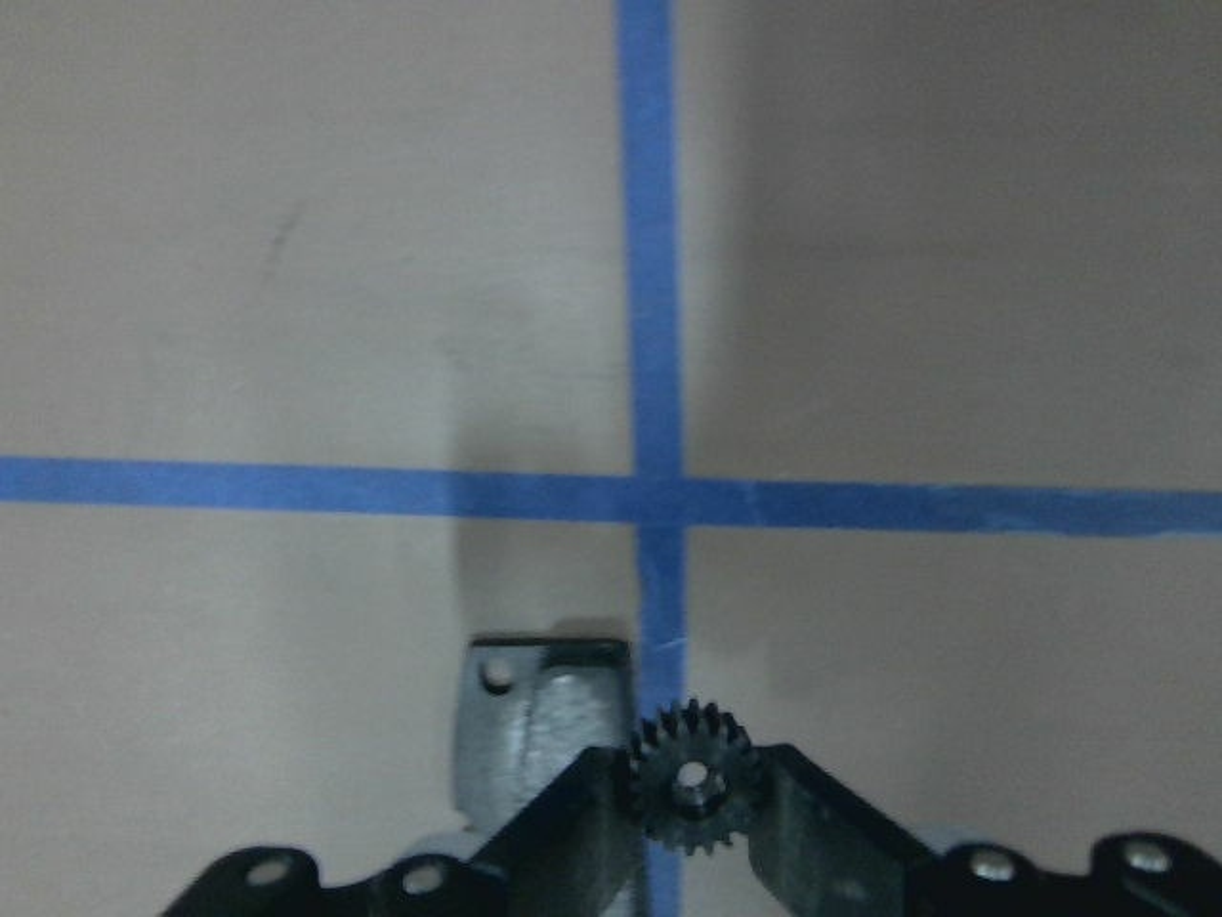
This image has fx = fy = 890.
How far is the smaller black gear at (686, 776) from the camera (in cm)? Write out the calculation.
Physical size: about 2.0 cm
Edge pixels: (632, 776), (762, 776)
Apparent size = 762 - 632 = 130 px
Distance = focal length * physical size / apparent size = 890 * 2.0 / 130 = 13.7 cm
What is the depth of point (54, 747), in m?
0.200
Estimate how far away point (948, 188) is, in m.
0.159
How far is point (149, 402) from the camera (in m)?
0.177
